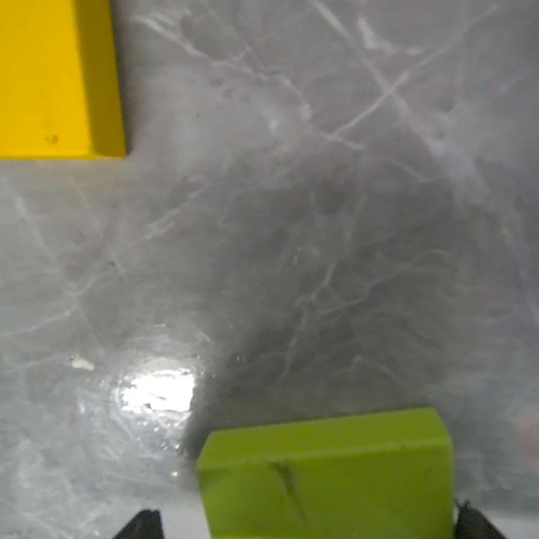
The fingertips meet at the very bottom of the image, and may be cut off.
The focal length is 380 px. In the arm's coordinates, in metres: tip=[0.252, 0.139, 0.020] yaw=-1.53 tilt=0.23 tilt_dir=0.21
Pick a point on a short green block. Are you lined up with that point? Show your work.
Short green block: pixel (334, 489)
Going straight down, the gripper lands at: (297, 531)
Offset right in the picture ≈ 0.009 m
Offset up in the picture ≈ 0.014 m
Picture right, in the arm's axes = (cos(yaw), sin(yaw)) = (cos(-1.53), sin(-1.53)) = (0.041, -0.999)
Picture up, in the arm's axes = (-sin(yaw), cos(yaw)) = (0.999, 0.041)
Move = offset right × picture right + offset up × picture up = 0.009 × (0.041, -0.999) + 0.014 × (0.999, 0.041) = (0.014, -0.008) m
Target = tip + move = (0.252, 0.139) + (0.014, -0.008) = (0.266, 0.131) m
Distance to move = √(0.014² + (-0.008)²) = 0.016 m
Lined up (within 0.02 m)? 0.016 < 0.02, so yes
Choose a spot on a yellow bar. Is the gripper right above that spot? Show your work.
Yellow bar: pixel (19, 47)
Going straight down, the gripper lands at: (297, 531)
Offset right in the picture ≈ -0.050 m
Offset up in the picture ≈ 0.099 m
Picture right, in the arm's axes = (cos(yaw), sin(yaw)) = (cos(-1.53), sin(-1.53)) = (0.041, -0.999)
Picture up, in the arm's axes = (-sin(yaw), cos(yaw)) = (0.999, 0.041)
Move = offset right × picture right + offset up × picture up = -0.050 × (0.041, -0.999) + 0.099 × (0.999, 0.041) = (0.097, 0.054) m
Target = tip + move = (0.252, 0.139) + (0.097, 0.054) = (0.349, 0.193) m
Distance to move = √(0.097² + 0.054²) = 0.111 m
Lined up (within 0.02 m)? 0.111 ≥ 0.02, so no
